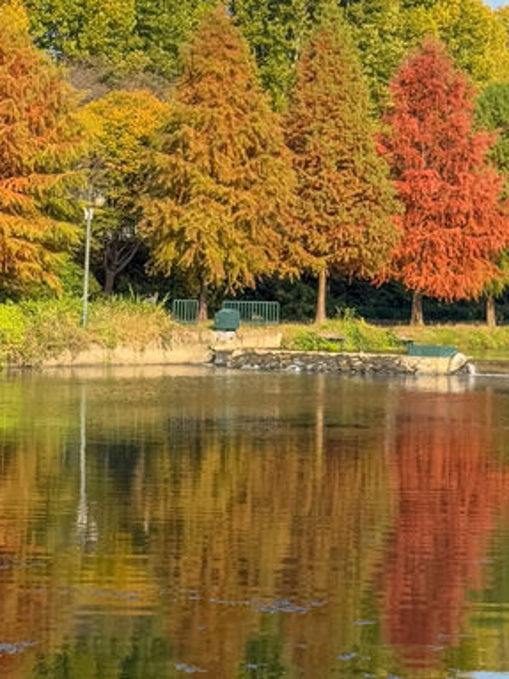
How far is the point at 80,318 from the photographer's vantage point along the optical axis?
221ft

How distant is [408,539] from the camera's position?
23.6 meters

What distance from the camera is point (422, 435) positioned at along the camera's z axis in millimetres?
40379

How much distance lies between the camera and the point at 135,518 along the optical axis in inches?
969

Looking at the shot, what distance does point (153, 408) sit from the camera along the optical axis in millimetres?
45578

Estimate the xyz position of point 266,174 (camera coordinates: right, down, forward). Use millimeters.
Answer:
(517, -6830, 78060)

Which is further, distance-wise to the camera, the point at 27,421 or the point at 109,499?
the point at 27,421

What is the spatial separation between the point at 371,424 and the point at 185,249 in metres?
34.6

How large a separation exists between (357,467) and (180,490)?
5416 millimetres

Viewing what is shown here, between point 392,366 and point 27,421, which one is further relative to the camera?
point 392,366

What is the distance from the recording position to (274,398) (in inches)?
2045

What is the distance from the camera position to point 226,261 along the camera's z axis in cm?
7743

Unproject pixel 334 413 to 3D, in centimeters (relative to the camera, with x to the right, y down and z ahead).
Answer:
(195, 181, 4633)

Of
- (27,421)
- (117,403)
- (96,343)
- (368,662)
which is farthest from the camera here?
(96,343)

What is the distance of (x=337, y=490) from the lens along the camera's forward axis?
2894cm

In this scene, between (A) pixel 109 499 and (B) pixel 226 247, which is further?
(B) pixel 226 247

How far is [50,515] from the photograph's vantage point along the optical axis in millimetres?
24460

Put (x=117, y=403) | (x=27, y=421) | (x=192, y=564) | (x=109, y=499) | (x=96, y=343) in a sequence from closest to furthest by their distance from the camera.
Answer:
(x=192, y=564)
(x=109, y=499)
(x=27, y=421)
(x=117, y=403)
(x=96, y=343)

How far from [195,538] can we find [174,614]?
5.33 m

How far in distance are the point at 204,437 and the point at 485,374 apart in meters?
32.7

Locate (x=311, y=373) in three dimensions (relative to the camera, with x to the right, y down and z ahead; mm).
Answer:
(2022, 1197, 67588)

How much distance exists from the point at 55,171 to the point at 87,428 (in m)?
33.1

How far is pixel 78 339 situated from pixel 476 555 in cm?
4402
